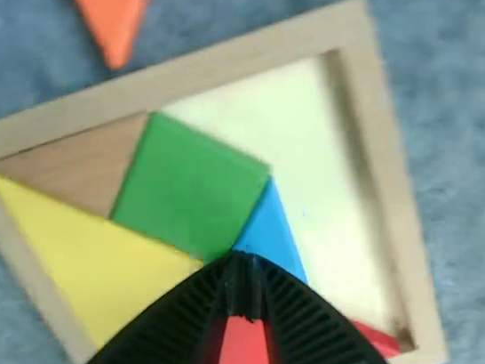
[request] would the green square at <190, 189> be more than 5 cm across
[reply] no
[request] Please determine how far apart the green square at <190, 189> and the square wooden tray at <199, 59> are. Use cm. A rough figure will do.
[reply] 3 cm
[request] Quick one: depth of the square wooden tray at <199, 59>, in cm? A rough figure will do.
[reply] 10 cm
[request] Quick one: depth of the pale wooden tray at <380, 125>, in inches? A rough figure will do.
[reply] 4 in
